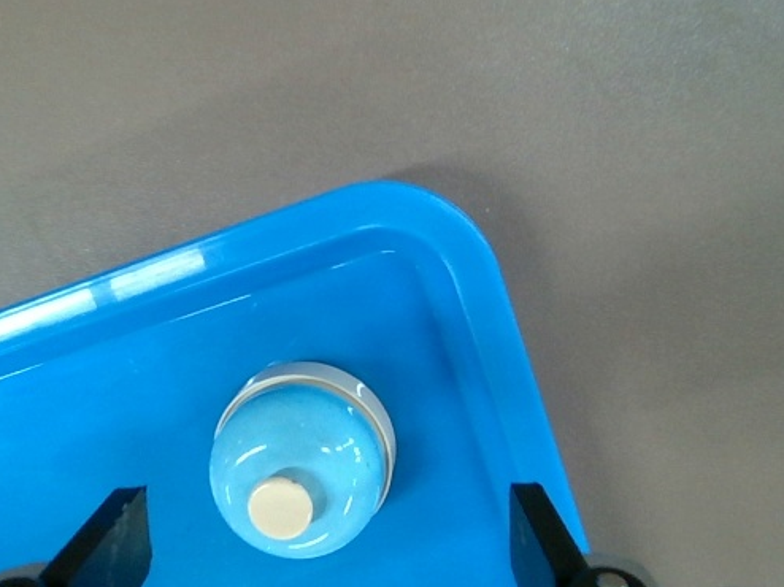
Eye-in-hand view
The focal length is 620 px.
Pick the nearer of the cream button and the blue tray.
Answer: the cream button
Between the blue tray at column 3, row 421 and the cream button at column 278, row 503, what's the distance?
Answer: 128 millimeters
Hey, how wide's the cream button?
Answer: 19 millimeters
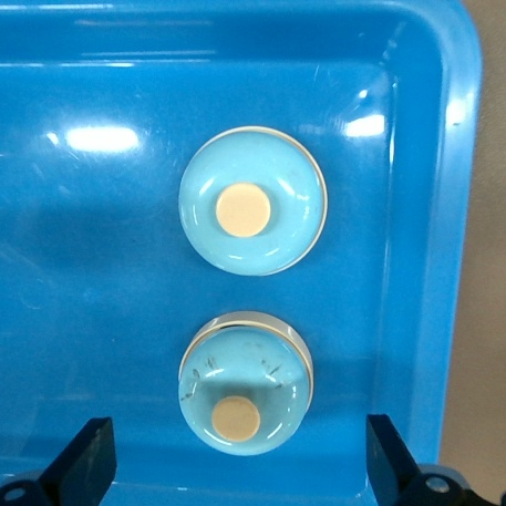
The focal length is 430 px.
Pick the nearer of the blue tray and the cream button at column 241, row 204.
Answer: the cream button
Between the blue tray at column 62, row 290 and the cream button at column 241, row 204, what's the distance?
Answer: 115 millimeters
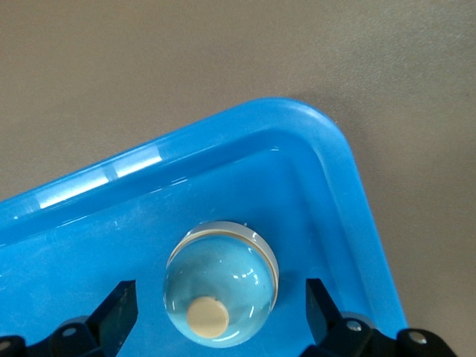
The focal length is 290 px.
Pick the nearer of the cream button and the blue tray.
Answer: the cream button
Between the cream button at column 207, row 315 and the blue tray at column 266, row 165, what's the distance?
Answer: 80 millimeters
